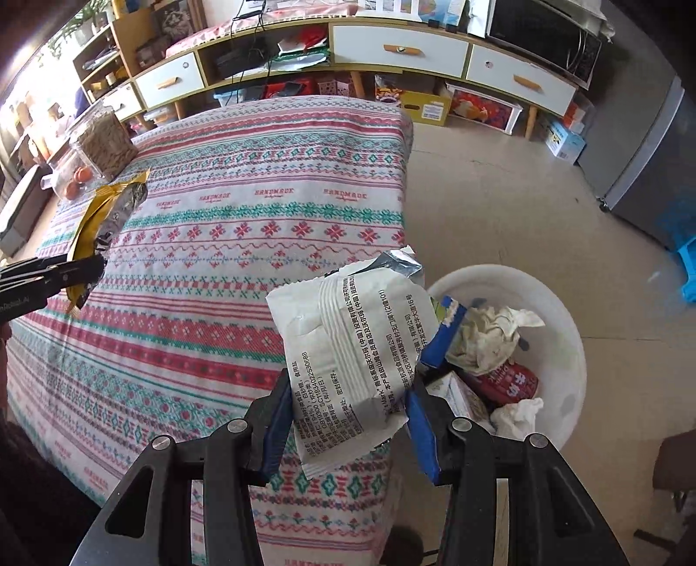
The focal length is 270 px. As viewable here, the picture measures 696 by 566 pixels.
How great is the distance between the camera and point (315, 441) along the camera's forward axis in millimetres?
102

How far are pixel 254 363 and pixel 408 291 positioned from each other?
0.118m

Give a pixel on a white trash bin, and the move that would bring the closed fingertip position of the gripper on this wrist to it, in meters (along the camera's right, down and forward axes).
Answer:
(561,322), offset (0.200, -0.021, 0.067)

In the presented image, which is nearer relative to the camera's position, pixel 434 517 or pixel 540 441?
pixel 540 441

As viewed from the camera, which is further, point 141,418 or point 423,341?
point 141,418

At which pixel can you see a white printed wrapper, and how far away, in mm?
[353,362], 104 mm

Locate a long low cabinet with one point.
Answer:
(392, 48)

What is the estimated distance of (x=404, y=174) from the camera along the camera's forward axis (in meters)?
0.266

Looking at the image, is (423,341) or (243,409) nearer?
(423,341)

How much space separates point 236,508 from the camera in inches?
1.70

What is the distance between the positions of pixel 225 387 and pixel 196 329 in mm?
53

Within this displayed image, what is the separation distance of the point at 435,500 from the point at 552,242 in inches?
28.68

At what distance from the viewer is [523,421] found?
0.534 feet

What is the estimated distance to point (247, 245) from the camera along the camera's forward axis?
213 millimetres

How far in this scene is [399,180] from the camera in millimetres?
251

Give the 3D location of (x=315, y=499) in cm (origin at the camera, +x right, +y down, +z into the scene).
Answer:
(-2.3, 12.6, 14.2)

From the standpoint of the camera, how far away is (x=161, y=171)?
0.274 meters

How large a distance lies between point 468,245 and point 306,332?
23.40 inches

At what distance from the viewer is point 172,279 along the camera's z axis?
8.04 inches

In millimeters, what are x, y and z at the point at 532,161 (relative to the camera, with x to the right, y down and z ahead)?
(720, -573, 763)
